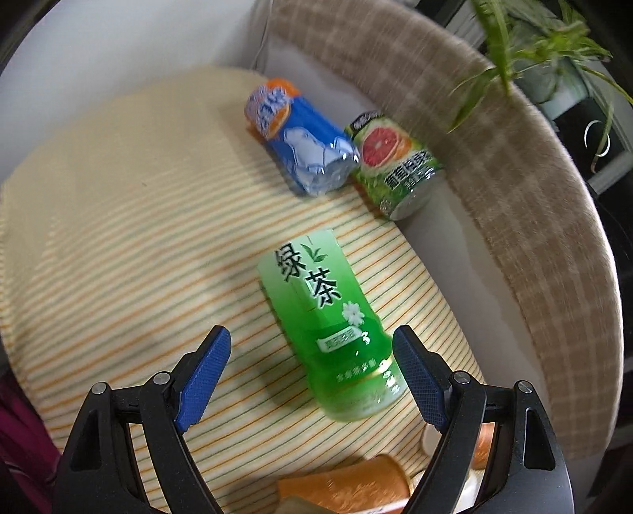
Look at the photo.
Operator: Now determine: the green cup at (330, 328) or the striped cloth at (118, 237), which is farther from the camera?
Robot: the striped cloth
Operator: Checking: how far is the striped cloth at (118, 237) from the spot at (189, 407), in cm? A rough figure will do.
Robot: 17 cm
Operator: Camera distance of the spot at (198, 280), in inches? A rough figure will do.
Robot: 7 in
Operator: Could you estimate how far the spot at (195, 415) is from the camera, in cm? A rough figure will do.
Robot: 7 cm
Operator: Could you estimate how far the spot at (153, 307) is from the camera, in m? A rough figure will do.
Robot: 0.15 m
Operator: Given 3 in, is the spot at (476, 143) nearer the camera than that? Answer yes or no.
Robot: no
